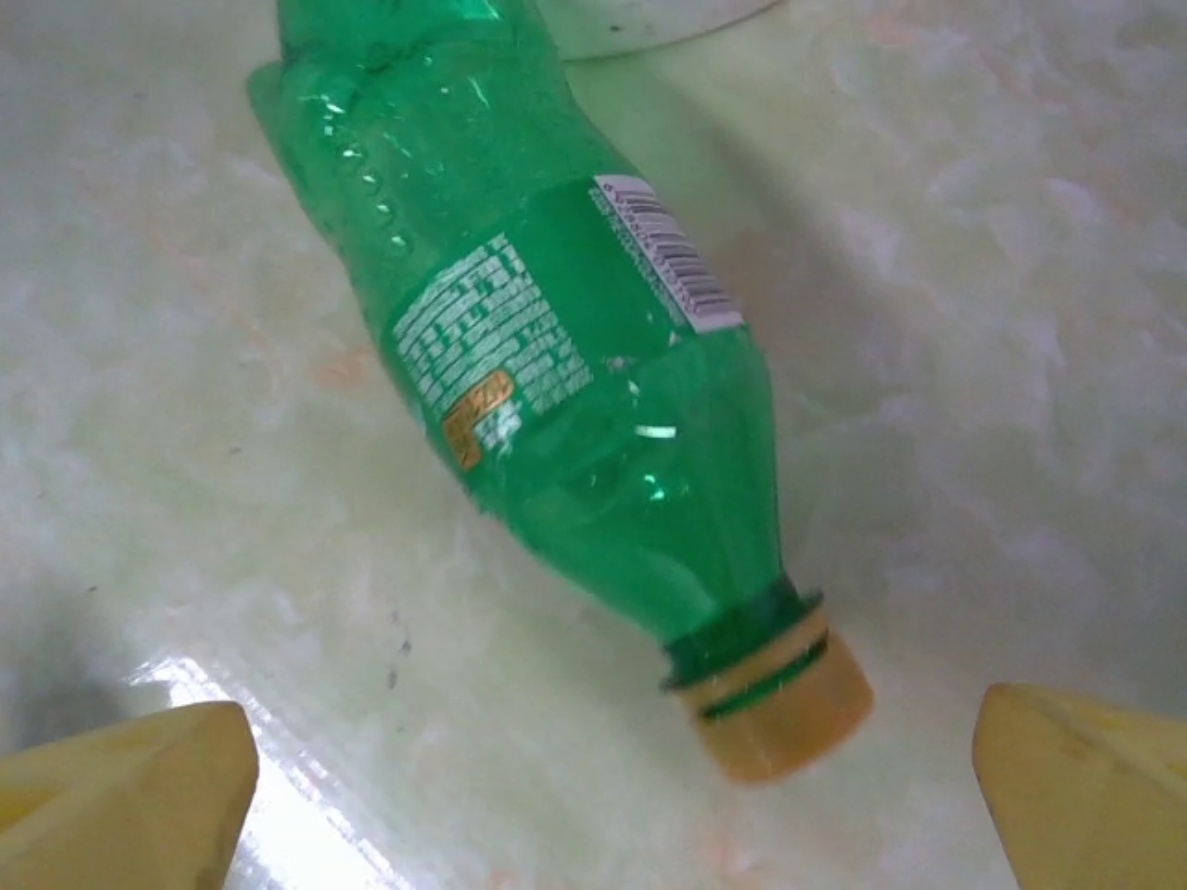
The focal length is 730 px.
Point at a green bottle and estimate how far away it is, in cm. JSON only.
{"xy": [570, 356], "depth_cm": 10.5}
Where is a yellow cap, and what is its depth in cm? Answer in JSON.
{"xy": [772, 737], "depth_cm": 11.0}
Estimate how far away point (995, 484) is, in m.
0.153
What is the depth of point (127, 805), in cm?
7.2
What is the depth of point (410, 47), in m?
0.122
